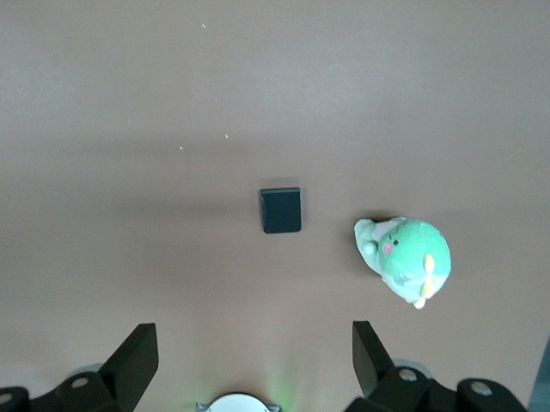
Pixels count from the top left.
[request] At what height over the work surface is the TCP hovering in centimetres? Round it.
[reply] Around 46 centimetres
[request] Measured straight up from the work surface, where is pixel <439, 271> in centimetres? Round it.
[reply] Around 18 centimetres
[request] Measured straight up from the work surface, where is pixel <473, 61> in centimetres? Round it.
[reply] Around 0 centimetres
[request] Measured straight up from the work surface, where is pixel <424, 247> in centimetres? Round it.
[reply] Around 17 centimetres
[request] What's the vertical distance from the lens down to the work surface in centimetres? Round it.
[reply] Around 60 centimetres
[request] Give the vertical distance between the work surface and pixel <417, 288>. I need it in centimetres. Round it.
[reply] Around 18 centimetres
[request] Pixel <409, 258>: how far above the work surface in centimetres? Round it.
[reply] Around 17 centimetres
